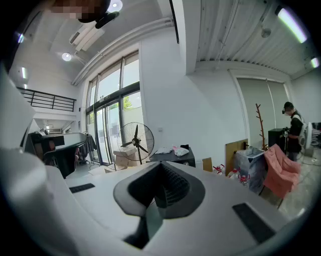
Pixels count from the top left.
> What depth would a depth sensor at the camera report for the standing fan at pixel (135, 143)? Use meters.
1.64 meters.
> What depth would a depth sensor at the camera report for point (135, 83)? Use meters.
2.41 meters.
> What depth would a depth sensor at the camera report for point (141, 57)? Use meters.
2.03 meters.
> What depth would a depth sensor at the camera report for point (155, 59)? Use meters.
1.89 meters.
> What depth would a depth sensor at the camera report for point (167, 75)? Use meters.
1.81 meters.
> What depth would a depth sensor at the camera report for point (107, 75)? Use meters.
3.07 meters.
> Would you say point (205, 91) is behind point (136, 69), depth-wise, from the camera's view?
No.
